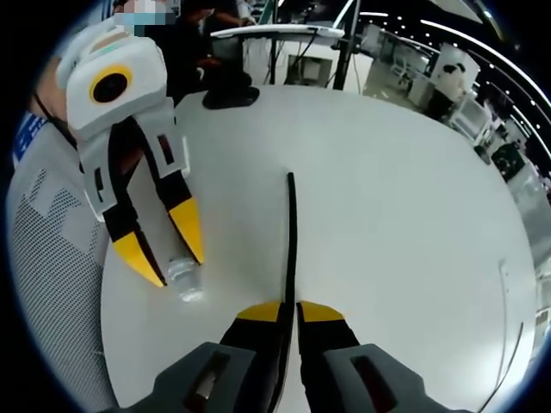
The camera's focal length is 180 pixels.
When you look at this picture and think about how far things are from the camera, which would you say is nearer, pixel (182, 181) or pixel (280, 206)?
Pixel (182, 181).

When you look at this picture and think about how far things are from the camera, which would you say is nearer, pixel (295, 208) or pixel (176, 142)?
Pixel (176, 142).

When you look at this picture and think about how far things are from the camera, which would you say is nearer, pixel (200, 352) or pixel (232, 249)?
Pixel (200, 352).

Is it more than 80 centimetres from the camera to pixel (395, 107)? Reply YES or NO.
NO.

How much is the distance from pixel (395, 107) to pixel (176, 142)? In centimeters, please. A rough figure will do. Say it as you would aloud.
Forty-eight centimetres.

